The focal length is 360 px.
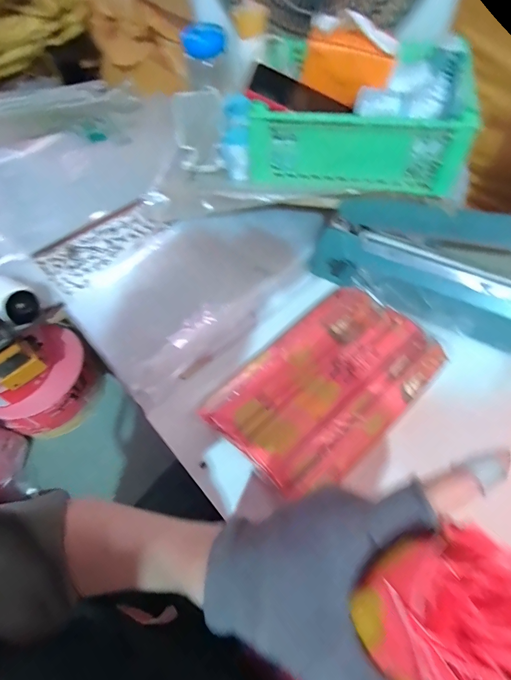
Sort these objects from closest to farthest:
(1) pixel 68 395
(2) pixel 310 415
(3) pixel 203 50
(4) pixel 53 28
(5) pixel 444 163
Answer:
(2) pixel 310 415 < (5) pixel 444 163 < (3) pixel 203 50 < (1) pixel 68 395 < (4) pixel 53 28

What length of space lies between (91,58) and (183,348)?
1393 millimetres

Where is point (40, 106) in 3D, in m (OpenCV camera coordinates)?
(-0.741, -0.806, 1.255)

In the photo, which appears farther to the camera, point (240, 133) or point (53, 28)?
point (53, 28)

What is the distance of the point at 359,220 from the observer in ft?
1.62

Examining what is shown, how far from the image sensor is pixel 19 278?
78.8 cm

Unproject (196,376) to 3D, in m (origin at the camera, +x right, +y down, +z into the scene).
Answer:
(-0.081, 0.050, 0.497)

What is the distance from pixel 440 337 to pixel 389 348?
7.6 centimetres

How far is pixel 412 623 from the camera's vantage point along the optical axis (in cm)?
13.0

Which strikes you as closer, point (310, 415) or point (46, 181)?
point (310, 415)

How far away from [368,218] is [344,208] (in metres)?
0.04

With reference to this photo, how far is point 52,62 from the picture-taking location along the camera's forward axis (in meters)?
1.27

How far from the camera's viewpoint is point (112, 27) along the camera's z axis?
114.6 cm

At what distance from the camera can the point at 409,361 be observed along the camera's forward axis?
0.45m

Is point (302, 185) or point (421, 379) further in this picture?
point (302, 185)

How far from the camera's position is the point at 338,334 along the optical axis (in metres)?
0.47

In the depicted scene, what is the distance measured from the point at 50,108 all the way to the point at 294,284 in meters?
1.24

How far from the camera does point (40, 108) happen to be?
4.131 feet

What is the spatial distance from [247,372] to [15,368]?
54.2 centimetres

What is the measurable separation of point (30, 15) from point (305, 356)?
1.43m

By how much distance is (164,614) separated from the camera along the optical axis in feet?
1.27

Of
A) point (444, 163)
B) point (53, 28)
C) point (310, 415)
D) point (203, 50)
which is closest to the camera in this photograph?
point (310, 415)

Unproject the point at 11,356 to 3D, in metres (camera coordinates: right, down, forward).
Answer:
(-0.476, 0.031, 0.709)
